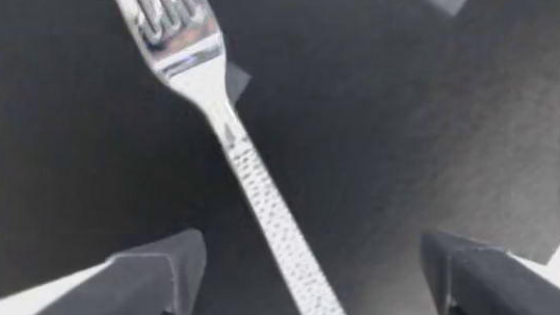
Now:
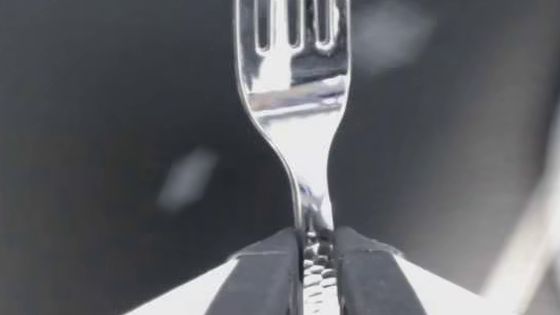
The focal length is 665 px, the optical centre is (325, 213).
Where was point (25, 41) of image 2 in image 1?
out of view
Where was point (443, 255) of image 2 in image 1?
[521, 223]
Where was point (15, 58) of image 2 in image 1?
out of view
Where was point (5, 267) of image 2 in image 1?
[25, 135]
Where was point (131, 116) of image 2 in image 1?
out of view
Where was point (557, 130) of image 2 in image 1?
out of view
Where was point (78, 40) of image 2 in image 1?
out of view
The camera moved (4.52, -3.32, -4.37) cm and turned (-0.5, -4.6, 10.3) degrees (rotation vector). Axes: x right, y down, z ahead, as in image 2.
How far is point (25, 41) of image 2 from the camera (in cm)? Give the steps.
In image 1: out of view, so can't triangulate
Estimated depth ≈ 24.6 cm
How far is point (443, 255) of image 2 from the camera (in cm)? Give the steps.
In image 1: (521, 223)
Lens distortion: small
Corrected for the turn = (521, 223) rotated by (0.5, 4.6, -10.3) degrees = (578, 176)
Shift in x = 578 - 443 = 135 px
Pixels from centre = 578 - 325 = 253 px
Depth = (focal length × move right - pixels from centre × move ahead) / shift = (665 × 4.52 - 253 × (-4.37)) / 135 = (3005.8 - (-1105.61)) / 135 = 4111.41 / 135 = 30.5 cm
